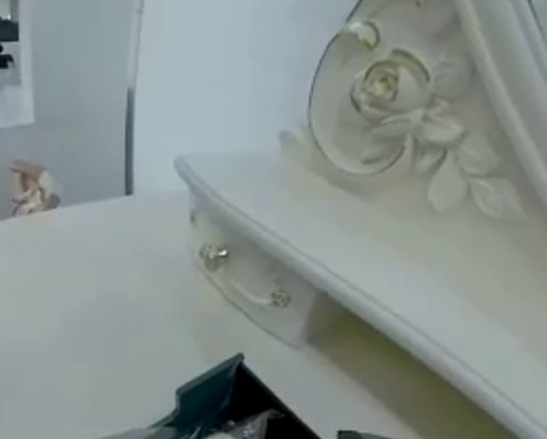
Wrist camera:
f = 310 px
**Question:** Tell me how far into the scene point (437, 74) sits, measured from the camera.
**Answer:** 0.236 meters

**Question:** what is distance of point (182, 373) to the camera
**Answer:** 0.214 meters

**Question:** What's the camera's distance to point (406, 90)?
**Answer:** 0.254 meters

